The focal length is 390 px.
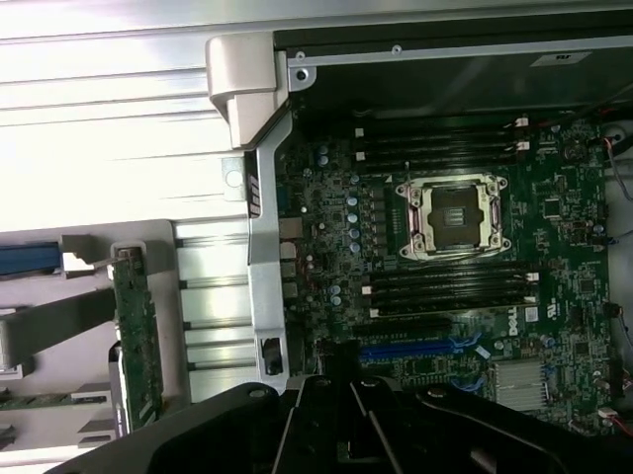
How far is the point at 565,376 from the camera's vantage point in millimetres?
358

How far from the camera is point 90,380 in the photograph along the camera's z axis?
1.198 ft

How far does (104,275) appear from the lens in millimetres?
363

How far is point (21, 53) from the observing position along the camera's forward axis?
36.1 cm

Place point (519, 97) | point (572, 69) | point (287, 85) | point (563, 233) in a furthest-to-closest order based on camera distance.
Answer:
1. point (563, 233)
2. point (519, 97)
3. point (572, 69)
4. point (287, 85)

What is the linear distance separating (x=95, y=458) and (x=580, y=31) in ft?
0.888

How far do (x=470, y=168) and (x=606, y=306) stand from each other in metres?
0.180

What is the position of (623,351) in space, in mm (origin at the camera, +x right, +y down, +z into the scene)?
(287, 102, 359)

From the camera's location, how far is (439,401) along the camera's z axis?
0.327 ft

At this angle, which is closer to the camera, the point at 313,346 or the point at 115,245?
the point at 115,245

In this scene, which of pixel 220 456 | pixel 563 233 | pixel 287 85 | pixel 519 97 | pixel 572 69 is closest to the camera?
pixel 220 456

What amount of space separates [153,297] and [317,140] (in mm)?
211

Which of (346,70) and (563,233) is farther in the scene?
(563,233)

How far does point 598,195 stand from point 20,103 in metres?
0.545

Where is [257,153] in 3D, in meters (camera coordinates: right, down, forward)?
(-0.032, -0.049, 0.215)

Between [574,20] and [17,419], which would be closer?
[574,20]

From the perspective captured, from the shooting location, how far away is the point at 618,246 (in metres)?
0.358

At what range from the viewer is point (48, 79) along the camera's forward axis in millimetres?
363

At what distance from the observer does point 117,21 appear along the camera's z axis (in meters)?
0.358

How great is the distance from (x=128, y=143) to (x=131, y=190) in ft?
0.143

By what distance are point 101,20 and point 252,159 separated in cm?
27.1

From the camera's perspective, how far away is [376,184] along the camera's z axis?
349mm

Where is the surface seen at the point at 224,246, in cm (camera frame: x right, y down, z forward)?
(-8.6, 0.4, 36.8)
